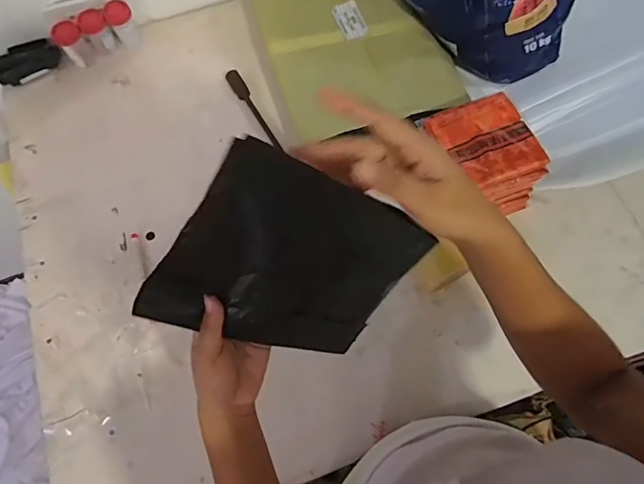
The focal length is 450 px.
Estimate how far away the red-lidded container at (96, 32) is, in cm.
77.9
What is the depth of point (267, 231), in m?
0.355
